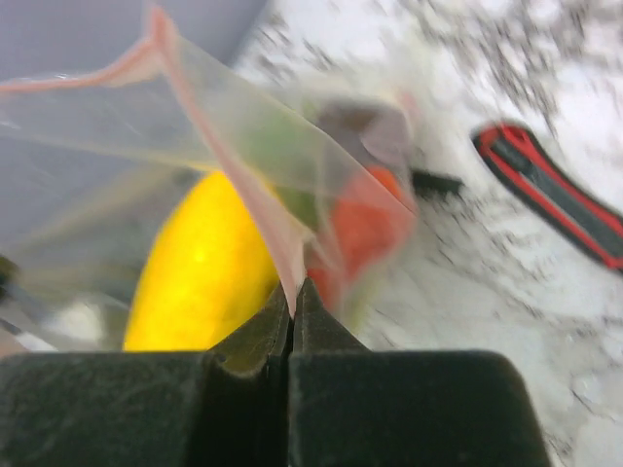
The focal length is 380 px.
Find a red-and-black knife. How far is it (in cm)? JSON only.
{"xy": [509, 148], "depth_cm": 29.9}
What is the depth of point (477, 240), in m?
0.320
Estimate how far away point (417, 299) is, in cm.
34.2
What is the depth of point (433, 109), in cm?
35.6
